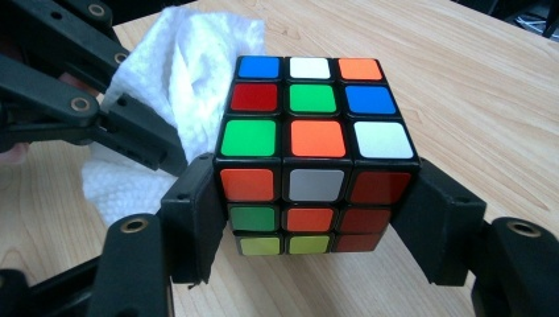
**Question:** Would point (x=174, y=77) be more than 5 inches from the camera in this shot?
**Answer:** no

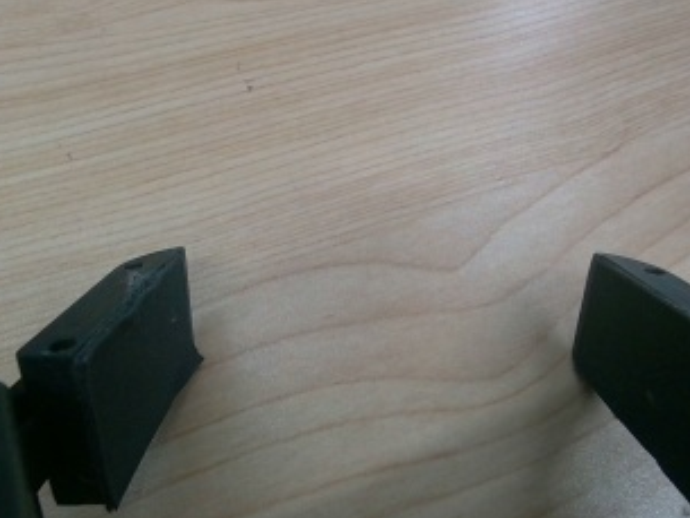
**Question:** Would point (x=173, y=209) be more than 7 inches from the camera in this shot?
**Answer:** no

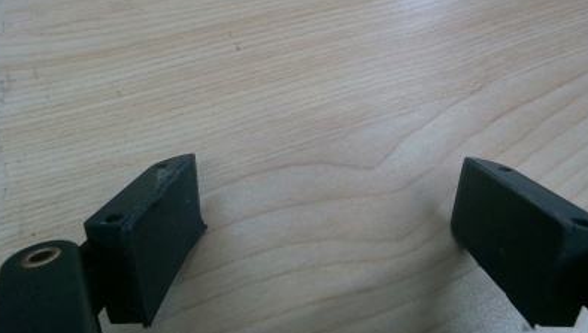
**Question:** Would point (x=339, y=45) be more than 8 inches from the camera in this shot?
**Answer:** no

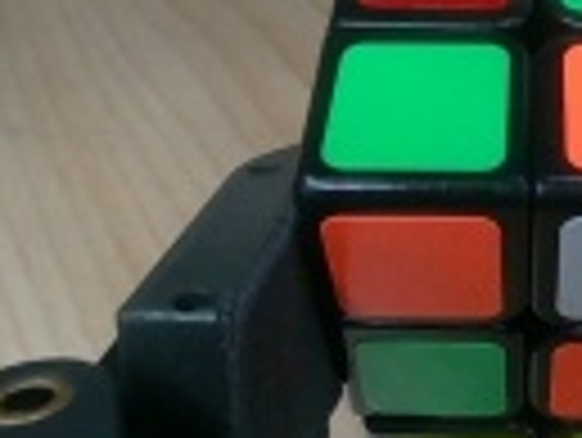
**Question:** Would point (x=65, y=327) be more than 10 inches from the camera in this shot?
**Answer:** no

